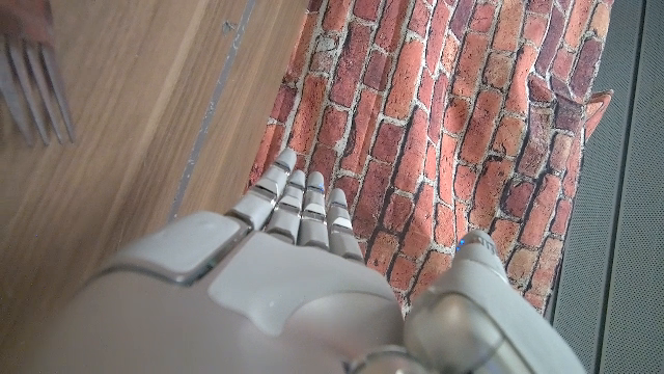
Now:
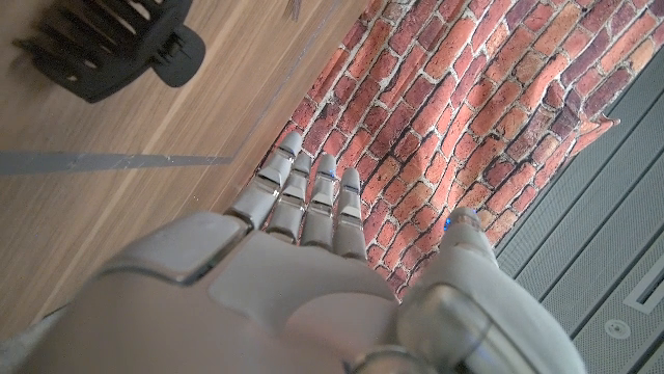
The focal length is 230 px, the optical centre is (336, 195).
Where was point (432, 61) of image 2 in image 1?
[389, 101]
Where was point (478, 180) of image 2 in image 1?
[498, 215]
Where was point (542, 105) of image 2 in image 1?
[532, 104]
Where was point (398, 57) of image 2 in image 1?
[347, 110]
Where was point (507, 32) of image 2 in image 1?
[457, 42]
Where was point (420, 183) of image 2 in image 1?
[433, 252]
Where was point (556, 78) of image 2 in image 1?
[531, 70]
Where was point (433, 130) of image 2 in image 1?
[423, 180]
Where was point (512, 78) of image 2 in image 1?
[485, 87]
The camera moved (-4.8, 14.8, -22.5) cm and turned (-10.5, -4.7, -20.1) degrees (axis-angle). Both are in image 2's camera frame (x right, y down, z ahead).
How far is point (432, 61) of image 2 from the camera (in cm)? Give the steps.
Same point in image 1: (389, 101)
Lens distortion: small, but non-square pixels can throw off triangulation
Depth ≈ 72.1 cm
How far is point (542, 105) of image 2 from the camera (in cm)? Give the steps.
Same point in image 1: (532, 104)
Lens distortion: small, but non-square pixels can throw off triangulation
Depth ≈ 75.5 cm
